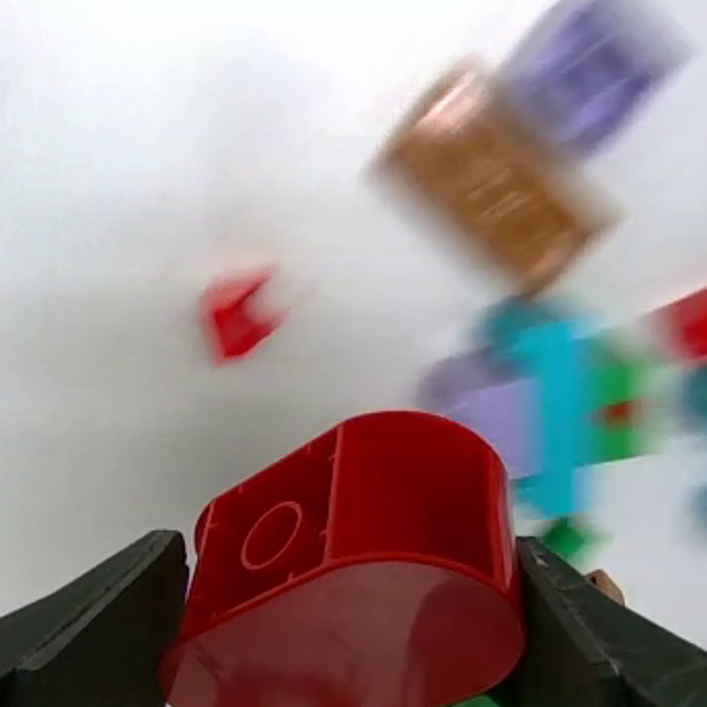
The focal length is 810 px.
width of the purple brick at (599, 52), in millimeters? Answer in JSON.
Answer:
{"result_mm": 38}
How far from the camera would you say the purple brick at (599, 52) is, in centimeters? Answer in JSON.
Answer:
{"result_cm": 21.5}
